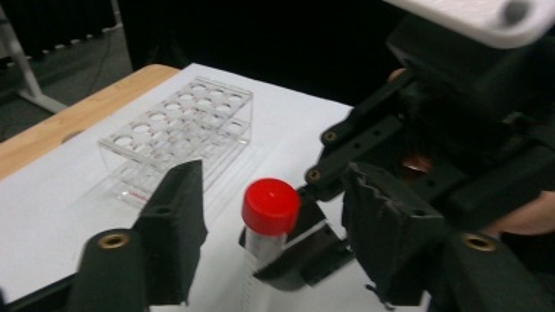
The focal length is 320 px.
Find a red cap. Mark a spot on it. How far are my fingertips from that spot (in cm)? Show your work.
Where the fingertips would meet: pixel (272, 196), depth ≈ 11.4 cm
Red cap: pixel (269, 210), depth ≈ 11.5 cm
Ahead = object depth − fingertip depth = 11.5 − 11.4 = 0.1 cm
Right of the fingertips ≈ -0.1 cm
Down from the fingertips ≈ 0.5 cm
Total distance = √(ahead² + right² + down²) = √(0.1² + (-0.1)² + 0.5²) = 0.5 cm
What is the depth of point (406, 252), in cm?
7.1
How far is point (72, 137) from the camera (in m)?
0.440
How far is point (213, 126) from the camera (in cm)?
31.4
